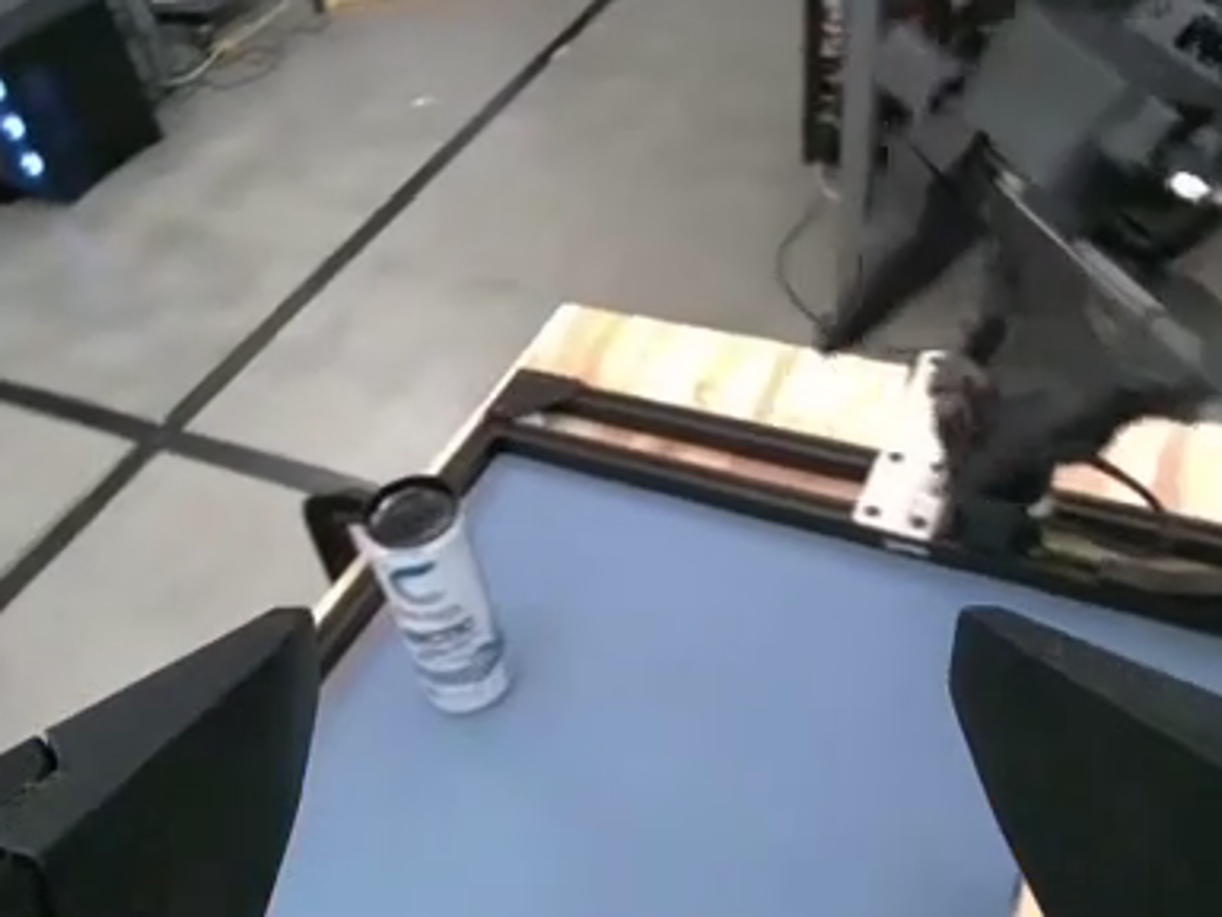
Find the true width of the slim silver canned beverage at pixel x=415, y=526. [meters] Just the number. 0.054
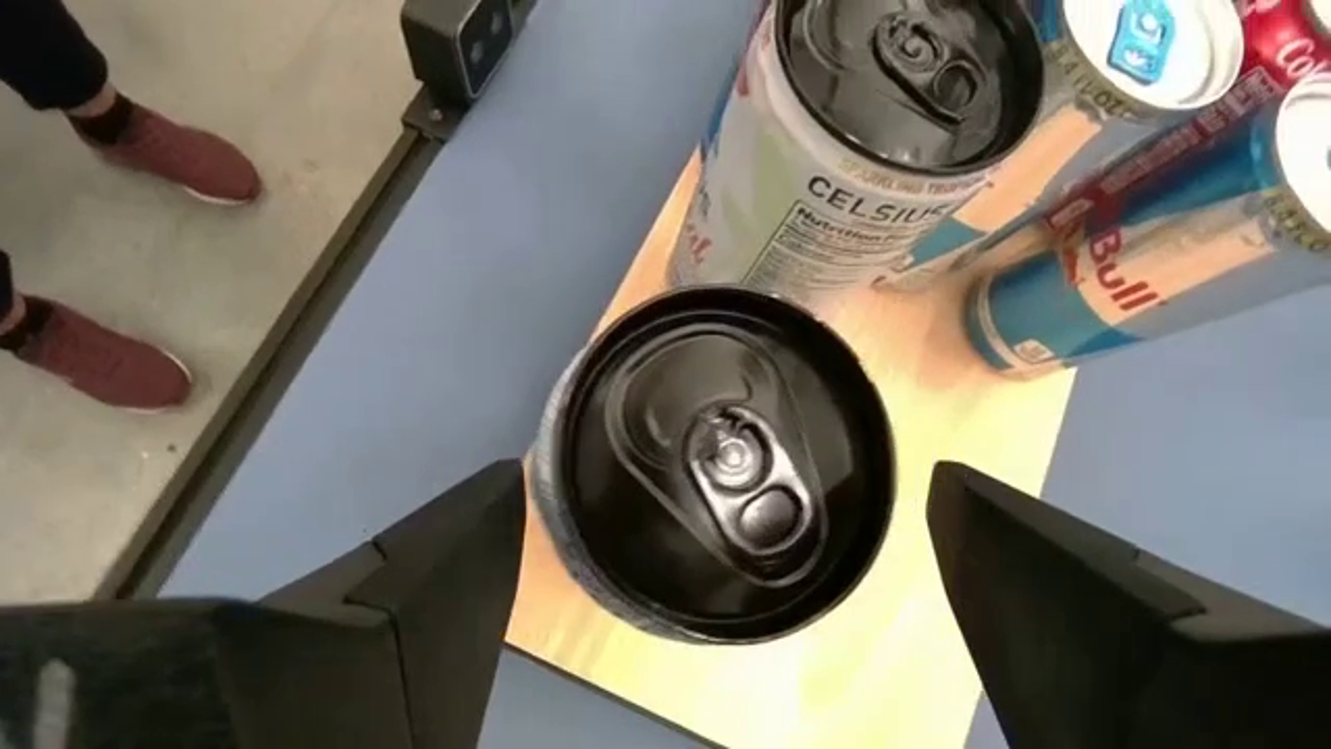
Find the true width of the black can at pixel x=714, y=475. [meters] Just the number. 0.055
